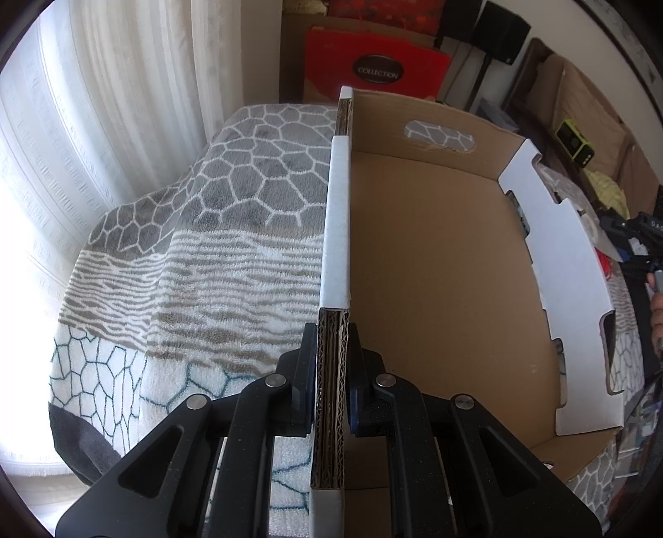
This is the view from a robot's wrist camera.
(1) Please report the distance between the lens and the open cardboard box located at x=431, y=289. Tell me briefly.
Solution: About 146 mm.
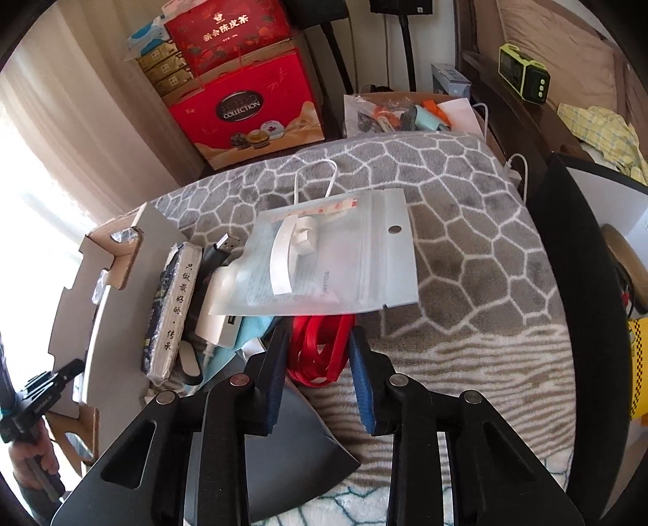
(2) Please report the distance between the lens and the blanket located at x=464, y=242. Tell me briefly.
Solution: About 152 mm.
